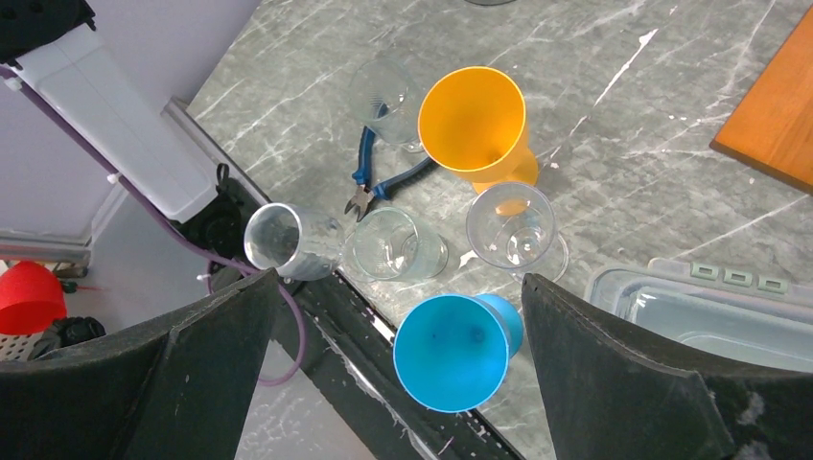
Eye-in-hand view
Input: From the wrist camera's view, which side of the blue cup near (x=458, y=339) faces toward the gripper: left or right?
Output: left
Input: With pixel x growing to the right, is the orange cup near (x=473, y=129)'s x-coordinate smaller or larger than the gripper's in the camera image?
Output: larger
